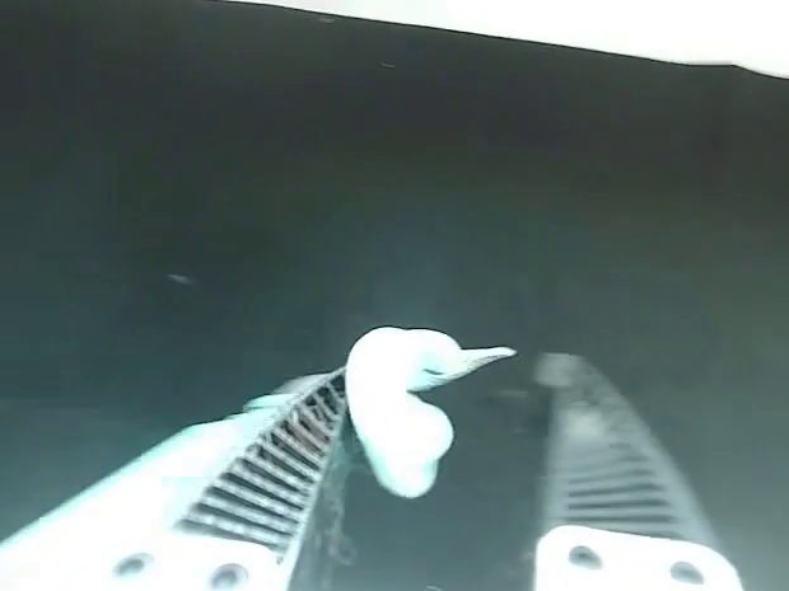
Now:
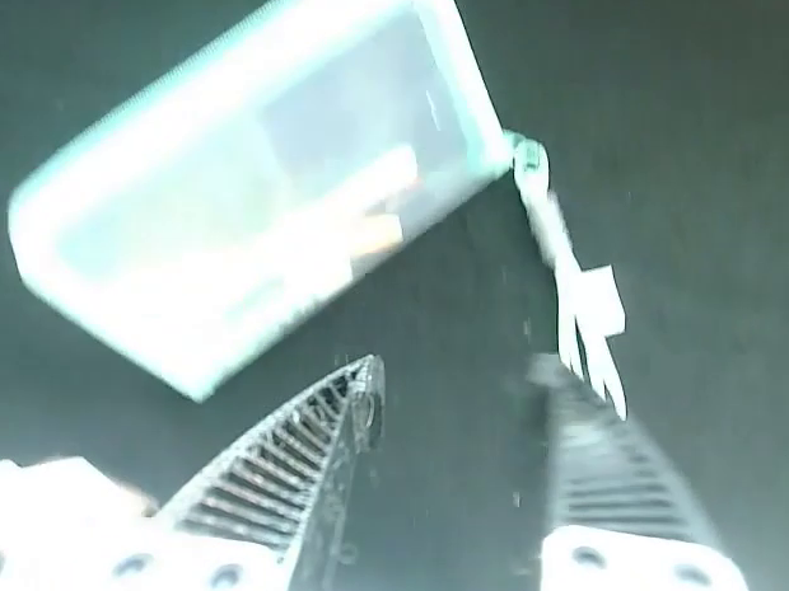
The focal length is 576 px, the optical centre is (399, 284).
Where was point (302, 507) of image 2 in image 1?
on the gripper
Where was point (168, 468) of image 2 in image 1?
out of view
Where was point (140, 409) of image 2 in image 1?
out of view
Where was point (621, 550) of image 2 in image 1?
on the gripper
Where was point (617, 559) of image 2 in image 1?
on the gripper
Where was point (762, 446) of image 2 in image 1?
out of view
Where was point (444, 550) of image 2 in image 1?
out of view
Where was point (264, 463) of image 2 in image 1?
on the gripper
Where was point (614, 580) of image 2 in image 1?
on the gripper
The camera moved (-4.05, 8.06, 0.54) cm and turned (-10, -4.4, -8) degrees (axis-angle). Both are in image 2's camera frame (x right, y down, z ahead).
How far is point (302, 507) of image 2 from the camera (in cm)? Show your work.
Match in image 1: it moves with the camera, so can't triangulate
Estimated depth ≈ 8.9 cm
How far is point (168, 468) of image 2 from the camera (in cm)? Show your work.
Match in image 1: out of view, so can't triangulate
Estimated depth ≈ 34.3 cm
